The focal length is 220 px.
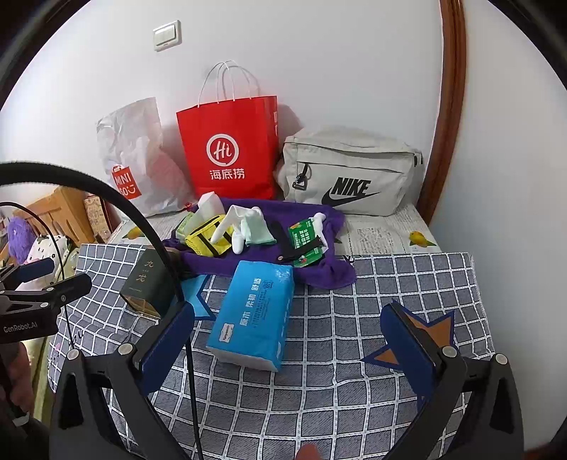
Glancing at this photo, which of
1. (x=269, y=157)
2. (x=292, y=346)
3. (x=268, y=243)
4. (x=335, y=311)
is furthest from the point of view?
(x=269, y=157)

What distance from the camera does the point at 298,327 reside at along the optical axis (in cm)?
31.6

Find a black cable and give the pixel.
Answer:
[107, 195]

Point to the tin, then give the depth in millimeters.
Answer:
(149,285), 299 millimeters

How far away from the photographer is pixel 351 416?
0.199 meters

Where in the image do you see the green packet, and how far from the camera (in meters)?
[306, 241], 0.432 meters

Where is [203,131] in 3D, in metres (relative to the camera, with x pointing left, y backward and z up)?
(0.203, -0.447, 0.260)

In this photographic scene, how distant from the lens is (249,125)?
1.426ft

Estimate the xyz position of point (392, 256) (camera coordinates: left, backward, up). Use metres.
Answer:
(-0.202, -0.392, -0.031)

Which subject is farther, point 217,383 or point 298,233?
point 298,233

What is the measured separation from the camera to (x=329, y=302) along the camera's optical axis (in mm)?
343

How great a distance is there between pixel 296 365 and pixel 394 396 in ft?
0.479

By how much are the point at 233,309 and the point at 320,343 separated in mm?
135

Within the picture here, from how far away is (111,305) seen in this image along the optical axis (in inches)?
12.68

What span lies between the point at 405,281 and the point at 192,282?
400mm

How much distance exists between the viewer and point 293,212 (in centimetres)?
51.1

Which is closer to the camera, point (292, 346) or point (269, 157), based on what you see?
point (292, 346)

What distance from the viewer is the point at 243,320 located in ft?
0.862

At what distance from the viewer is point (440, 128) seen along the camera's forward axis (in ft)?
1.553

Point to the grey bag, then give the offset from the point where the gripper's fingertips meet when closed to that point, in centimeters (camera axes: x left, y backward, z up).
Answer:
(349, 170), offset (-13.9, -34.1, 19.8)

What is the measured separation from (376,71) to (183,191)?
0.637 m
